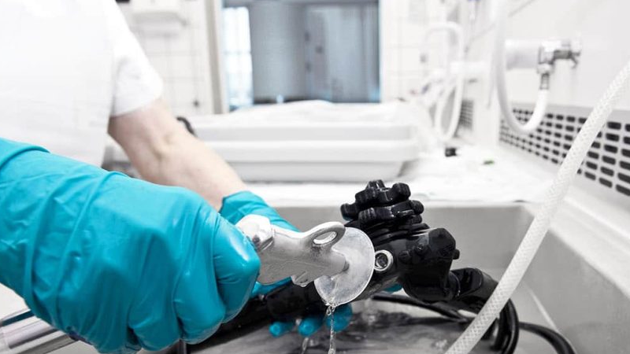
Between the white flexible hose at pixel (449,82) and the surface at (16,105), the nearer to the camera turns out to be the surface at (16,105).
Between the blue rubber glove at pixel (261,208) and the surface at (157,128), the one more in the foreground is the blue rubber glove at pixel (261,208).
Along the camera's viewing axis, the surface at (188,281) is 32.5cm out.
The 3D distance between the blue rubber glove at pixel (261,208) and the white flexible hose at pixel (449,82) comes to 100.8cm.
